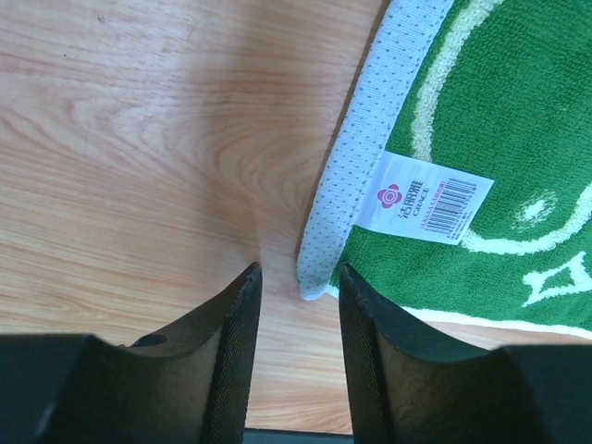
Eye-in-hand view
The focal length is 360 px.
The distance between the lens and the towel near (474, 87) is 11.8 centimeters.
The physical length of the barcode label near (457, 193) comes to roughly 2.3 centimeters.
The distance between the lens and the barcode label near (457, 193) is 13.8 centimeters.
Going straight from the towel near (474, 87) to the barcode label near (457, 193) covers 3.9 centimeters.
